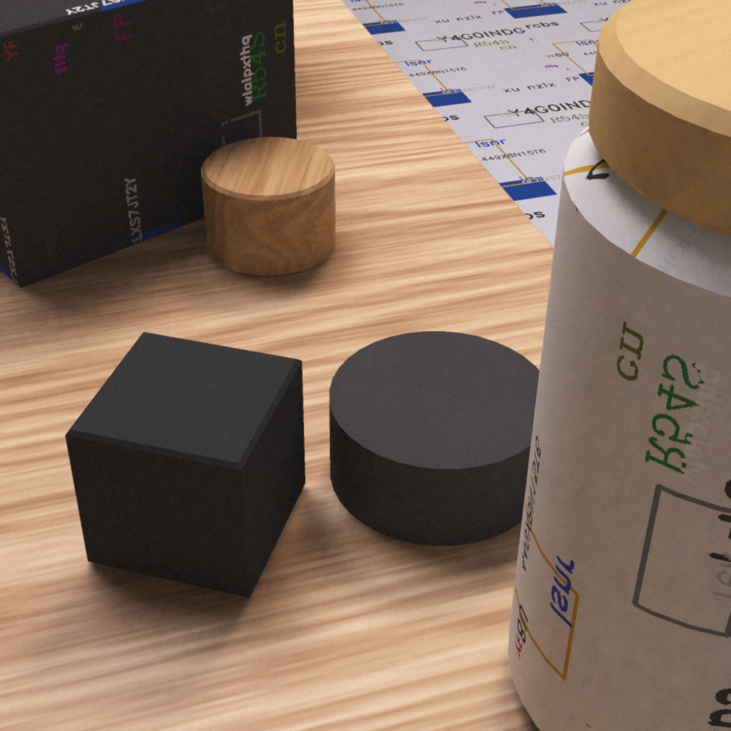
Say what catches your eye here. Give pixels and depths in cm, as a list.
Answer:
- cylinder [269,205]: 32.0 cm
- cube [190,462]: 22.0 cm

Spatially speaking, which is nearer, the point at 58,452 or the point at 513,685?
the point at 513,685

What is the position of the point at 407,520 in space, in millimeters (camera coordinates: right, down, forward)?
(9, 32, 248)

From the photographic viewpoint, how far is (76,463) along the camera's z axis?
0.229m

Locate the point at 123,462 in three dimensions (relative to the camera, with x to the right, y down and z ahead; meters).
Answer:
(-0.045, 0.018, 0.225)

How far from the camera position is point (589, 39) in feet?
6.821

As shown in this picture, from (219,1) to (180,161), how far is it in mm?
46

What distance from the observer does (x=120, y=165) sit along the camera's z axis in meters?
0.330

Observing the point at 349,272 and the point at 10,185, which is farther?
the point at 349,272

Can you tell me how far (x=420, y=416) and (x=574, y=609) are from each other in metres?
0.074

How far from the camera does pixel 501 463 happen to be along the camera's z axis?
0.240 metres

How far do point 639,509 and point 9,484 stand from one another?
0.501 feet

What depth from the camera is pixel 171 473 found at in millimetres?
224

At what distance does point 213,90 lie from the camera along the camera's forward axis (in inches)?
13.36

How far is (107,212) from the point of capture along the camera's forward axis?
1.098 ft

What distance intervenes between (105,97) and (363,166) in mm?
98

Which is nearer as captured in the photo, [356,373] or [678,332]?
[678,332]

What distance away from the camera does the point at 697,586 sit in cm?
16.6
